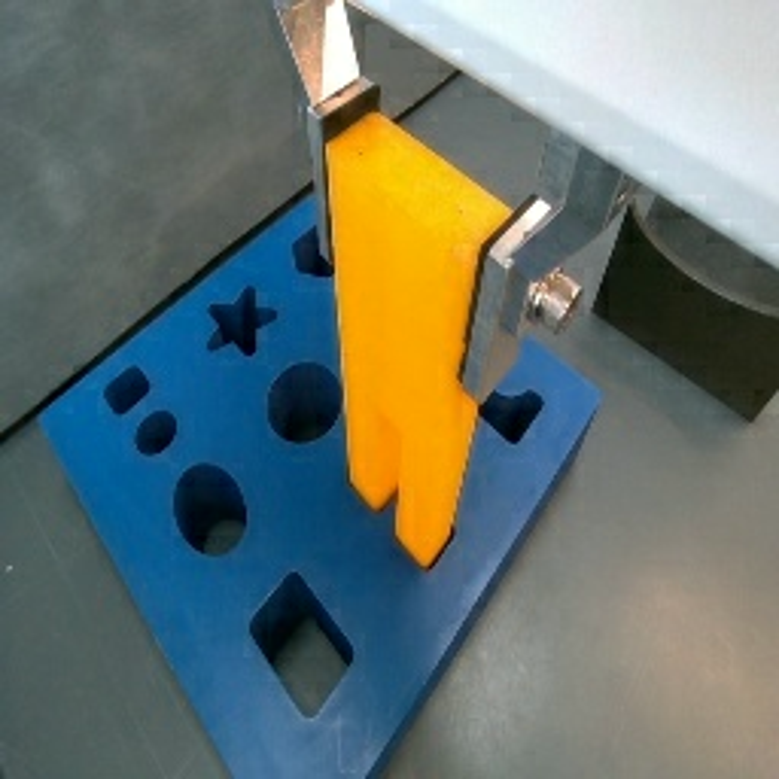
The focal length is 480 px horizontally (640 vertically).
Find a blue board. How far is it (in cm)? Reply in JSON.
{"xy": [220, 421], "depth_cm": 26.0}
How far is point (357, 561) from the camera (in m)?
0.222
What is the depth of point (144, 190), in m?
0.359
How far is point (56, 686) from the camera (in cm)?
24.5
